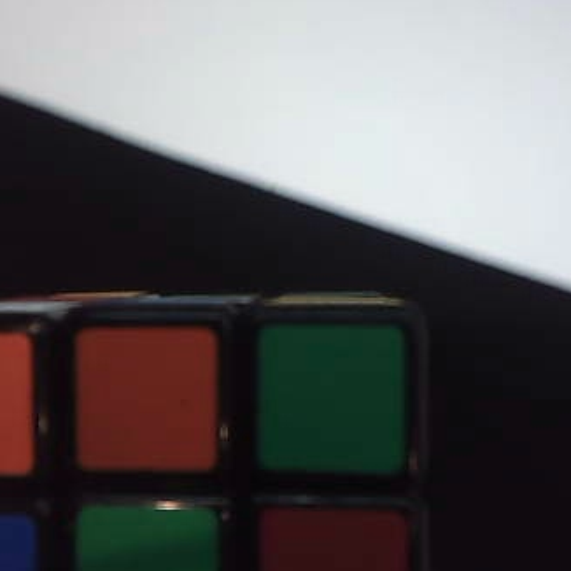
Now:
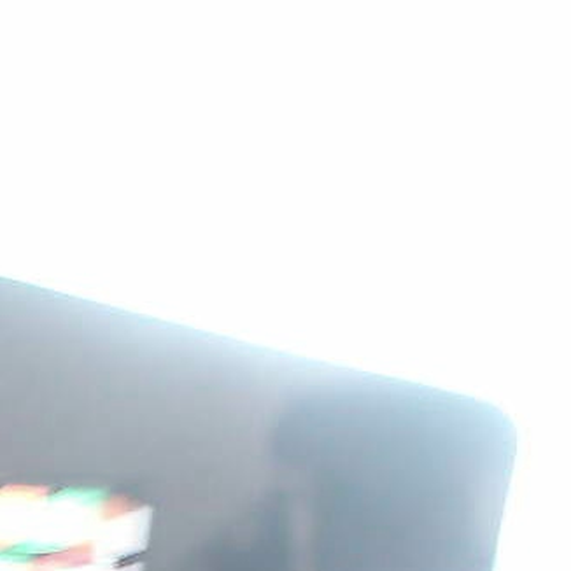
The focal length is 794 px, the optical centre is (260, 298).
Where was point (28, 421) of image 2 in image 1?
hidden
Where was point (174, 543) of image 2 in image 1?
hidden
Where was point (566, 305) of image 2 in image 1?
out of view
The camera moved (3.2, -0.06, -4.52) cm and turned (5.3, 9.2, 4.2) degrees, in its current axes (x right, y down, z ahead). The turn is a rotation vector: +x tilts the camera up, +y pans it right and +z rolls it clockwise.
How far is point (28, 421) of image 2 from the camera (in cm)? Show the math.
In image 1: hidden, so can't triangulate
Estimated depth ≈ 32.4 cm
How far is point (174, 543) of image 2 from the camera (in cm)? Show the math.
In image 1: hidden, so can't triangulate
Estimated depth ≈ 30.3 cm
